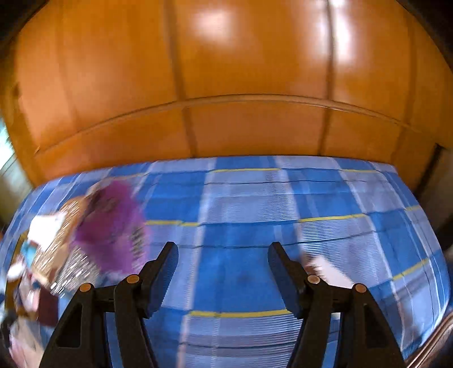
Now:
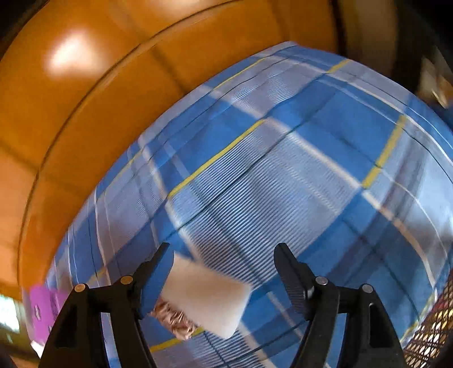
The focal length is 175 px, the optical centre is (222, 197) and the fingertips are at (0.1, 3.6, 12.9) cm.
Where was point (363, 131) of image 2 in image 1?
[403, 253]
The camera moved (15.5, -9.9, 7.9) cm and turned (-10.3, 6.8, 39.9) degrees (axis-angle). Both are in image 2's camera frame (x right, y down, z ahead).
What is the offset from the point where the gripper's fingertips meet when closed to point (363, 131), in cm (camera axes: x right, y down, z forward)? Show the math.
In image 1: (403, 253)
Lens distortion: too large to triangulate
Depth by eye ≈ 15.3 cm
Right of the camera ≈ 17.6 cm
Down from the camera ≈ -8.3 cm
From the fingertips = (right, down, depth) − fingertips = (17.6, -8.3, 15.3) − (0.1, 3.6, 12.9) = (17.5, -11.9, 2.4) cm
Between the fingers? no
